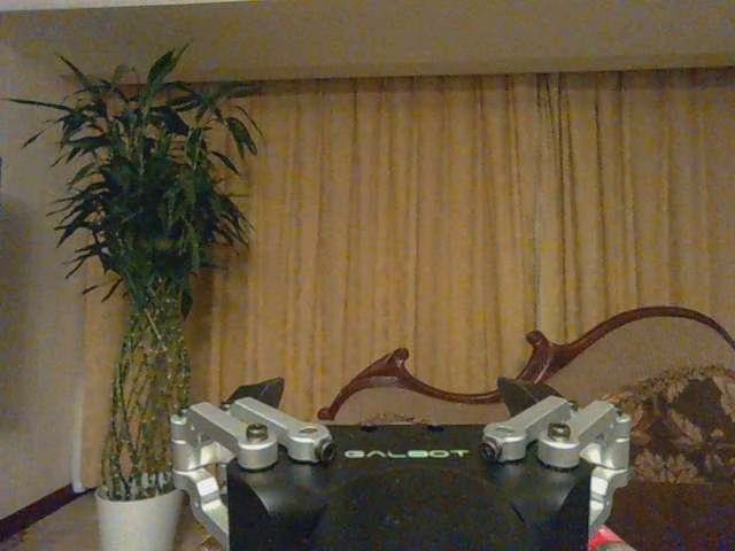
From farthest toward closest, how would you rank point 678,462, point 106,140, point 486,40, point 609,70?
1. point 609,70
2. point 486,40
3. point 106,140
4. point 678,462

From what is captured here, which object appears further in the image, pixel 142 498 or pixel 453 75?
pixel 453 75

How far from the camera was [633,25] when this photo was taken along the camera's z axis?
195.6 centimetres

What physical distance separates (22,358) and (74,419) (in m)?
0.51

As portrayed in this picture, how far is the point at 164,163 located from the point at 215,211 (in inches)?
10.25

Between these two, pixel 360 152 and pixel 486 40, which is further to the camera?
pixel 360 152

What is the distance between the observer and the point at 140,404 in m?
1.91

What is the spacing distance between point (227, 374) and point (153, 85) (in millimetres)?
1465

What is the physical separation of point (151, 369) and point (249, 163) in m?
1.23

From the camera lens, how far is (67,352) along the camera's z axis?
2435 millimetres

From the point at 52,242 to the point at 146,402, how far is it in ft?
3.53

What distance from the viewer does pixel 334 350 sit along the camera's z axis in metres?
2.45

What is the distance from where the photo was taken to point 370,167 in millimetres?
2480

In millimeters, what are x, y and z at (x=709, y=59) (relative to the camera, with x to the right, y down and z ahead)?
(1724, -1128, 2276)

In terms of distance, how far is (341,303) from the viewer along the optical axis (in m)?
2.46

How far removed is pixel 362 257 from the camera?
8.055 ft

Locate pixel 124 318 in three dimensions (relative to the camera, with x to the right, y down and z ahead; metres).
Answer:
(-1.317, 0.202, 2.416)

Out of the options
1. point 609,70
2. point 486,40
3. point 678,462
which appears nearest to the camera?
point 678,462

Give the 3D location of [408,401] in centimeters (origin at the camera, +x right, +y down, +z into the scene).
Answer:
(15.8, 48.8, 183.2)

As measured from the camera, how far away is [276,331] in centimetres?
247.3

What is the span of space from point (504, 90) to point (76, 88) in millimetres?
2294

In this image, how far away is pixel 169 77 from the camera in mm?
2452
